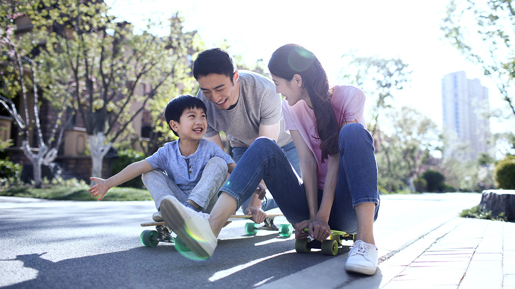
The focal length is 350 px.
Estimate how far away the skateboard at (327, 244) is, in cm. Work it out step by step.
Edge pixels: (295, 247), (356, 235)
Real size ≈ 38.9 cm
Size in the image = √((356 − 295)² + (247 − 235)²) = 62 px
Depth = focal length × real size ÷ size in the image = 350 × 38.9 ÷ 62 = 219.6 cm
